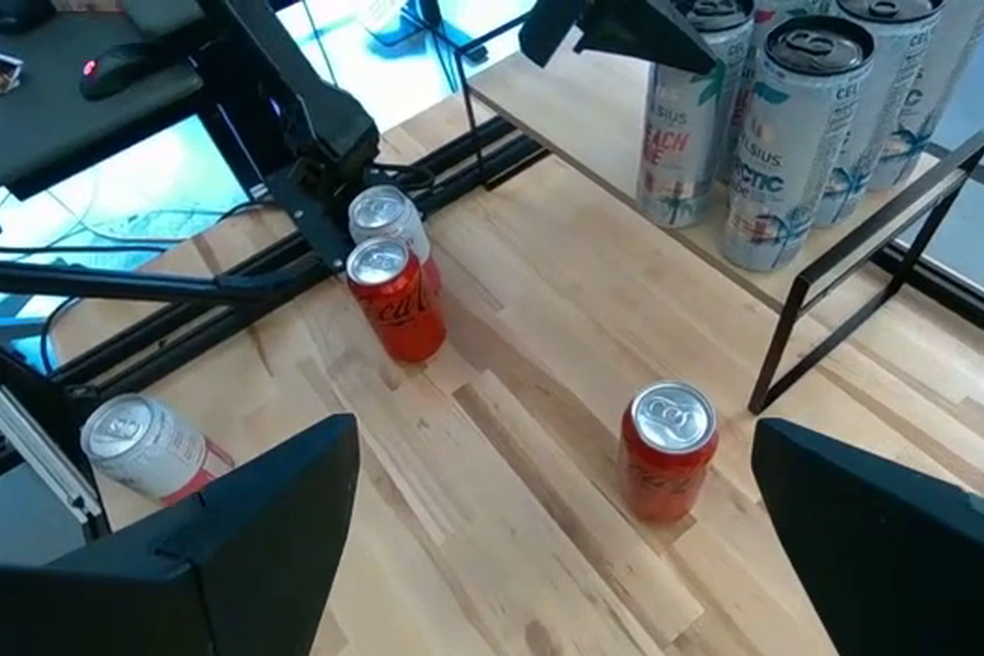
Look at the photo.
How far does the tall silver printed beverage can at (815, 56) lie from the point of view of this shot? (in centimetres) Round it.
31 cm
From the tips of the fingers, how far is it to the red can at (384, 278)? (in centimetres) Round it.
42 cm
Which way, up or down in the wrist camera picture, should the jaws move so they point straight at the tall silver printed beverage can at (815, 56)?
up
I need to center on the tall silver printed beverage can at (815, 56). Shift left or right?
right
